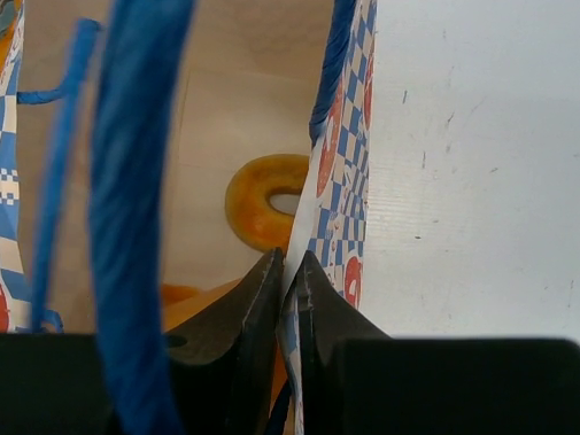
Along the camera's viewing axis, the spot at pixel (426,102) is 15.6 in out.
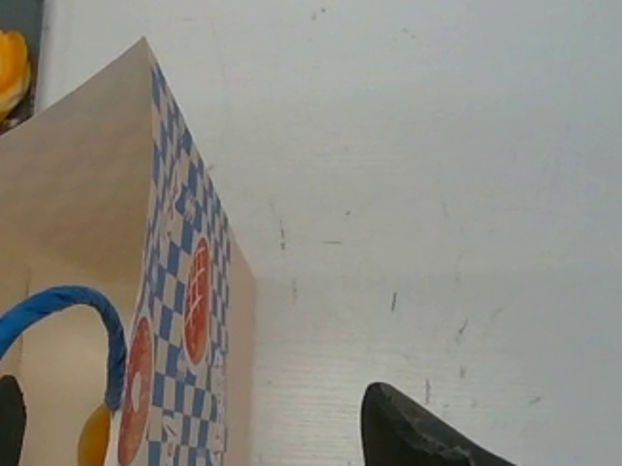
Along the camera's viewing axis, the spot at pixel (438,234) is 19.3 in out.
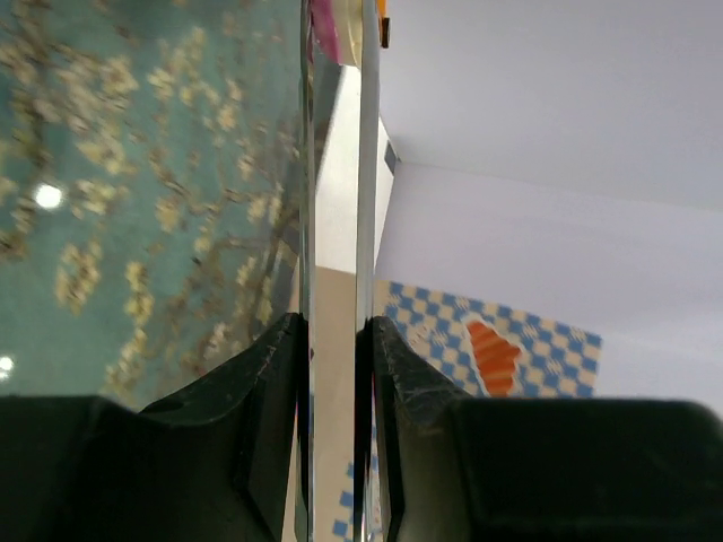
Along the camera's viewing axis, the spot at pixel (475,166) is 32.1 in out.
